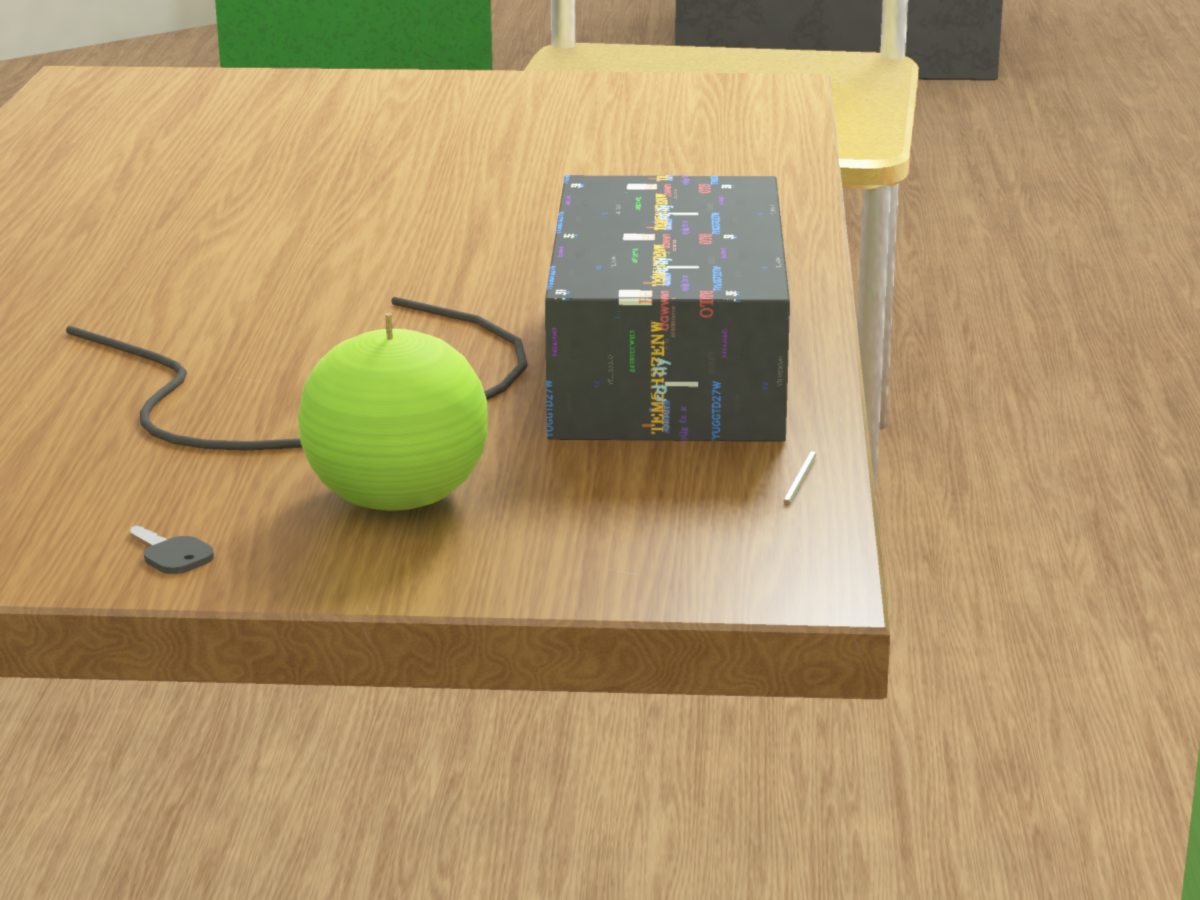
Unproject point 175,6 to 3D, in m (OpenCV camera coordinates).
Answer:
(-0.836, -0.873, 4.592)

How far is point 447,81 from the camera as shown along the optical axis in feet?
4.876

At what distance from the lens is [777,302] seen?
0.952m

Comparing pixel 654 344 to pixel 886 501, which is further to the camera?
pixel 886 501

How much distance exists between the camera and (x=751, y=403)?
0.971 metres

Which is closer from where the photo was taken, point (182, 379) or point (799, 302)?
point (182, 379)

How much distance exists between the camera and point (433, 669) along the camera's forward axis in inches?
33.43

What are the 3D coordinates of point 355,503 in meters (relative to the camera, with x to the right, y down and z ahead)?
(-0.095, 0.021, 0.909)

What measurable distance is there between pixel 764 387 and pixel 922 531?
1.647 metres

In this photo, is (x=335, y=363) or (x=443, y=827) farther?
(x=443, y=827)

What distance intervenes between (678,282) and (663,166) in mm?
363

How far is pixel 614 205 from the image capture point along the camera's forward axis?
1.062m

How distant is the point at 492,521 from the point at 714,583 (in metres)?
0.100

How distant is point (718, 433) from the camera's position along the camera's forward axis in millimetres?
977

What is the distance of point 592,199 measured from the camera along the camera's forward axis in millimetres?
1070

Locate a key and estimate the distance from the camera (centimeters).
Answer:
[173, 551], 88.4 centimeters

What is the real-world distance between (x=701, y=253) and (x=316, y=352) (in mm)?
191

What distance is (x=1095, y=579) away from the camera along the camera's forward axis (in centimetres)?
248.0
